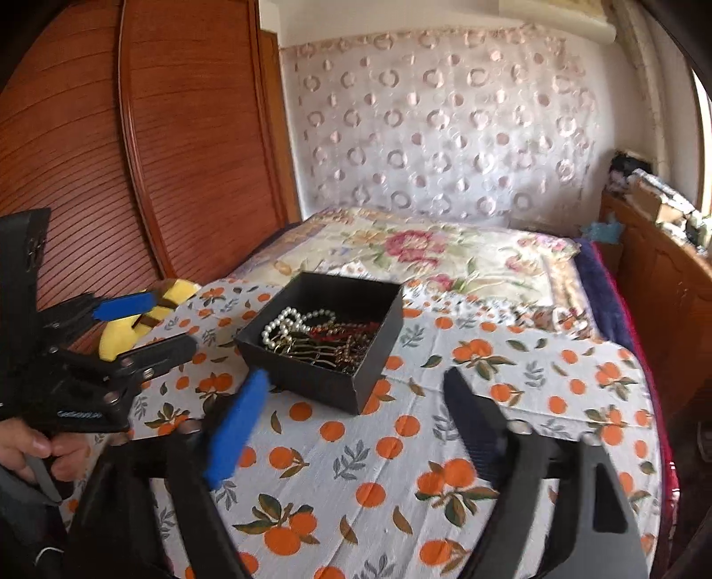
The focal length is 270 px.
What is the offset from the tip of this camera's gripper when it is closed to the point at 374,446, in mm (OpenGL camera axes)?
(15, -80, -68)

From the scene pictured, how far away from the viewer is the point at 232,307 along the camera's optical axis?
15.23 inches

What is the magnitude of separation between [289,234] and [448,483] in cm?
121.6

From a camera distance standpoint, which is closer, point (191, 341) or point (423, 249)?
point (191, 341)

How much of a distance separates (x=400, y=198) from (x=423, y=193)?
19.1 centimetres

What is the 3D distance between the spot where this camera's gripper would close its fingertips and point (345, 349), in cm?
12.1

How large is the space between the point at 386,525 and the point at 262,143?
4.632 ft

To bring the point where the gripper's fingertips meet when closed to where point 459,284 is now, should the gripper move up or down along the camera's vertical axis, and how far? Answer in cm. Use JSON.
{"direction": "up", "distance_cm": 8.9}

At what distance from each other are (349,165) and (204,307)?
1.951 m

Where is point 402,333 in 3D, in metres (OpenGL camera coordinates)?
(0.053, -0.037, -0.302)

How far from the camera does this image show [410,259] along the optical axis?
1.018 m

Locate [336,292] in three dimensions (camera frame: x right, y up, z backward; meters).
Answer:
(-0.021, 0.009, -0.318)

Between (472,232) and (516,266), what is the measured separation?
32.5 cm

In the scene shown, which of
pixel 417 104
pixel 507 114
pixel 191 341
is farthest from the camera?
pixel 417 104

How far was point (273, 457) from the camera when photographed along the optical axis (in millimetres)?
194

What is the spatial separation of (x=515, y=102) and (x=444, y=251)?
4.464 feet

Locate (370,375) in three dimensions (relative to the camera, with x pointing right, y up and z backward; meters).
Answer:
(0.013, -0.063, -0.224)

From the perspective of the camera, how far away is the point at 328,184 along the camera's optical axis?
7.089 ft

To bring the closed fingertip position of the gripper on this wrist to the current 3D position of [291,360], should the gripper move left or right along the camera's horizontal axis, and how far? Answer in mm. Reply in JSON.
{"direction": "left", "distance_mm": 52}

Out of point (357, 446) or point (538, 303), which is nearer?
point (357, 446)

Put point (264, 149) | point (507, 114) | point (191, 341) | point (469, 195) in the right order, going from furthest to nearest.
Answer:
point (469, 195)
point (507, 114)
point (264, 149)
point (191, 341)

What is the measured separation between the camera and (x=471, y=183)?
5.661 feet

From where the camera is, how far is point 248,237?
117.3 cm

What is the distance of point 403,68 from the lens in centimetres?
139.3

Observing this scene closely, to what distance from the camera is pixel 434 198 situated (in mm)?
1905

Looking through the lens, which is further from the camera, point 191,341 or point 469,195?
point 469,195

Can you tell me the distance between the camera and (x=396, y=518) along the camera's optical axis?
0.476ft
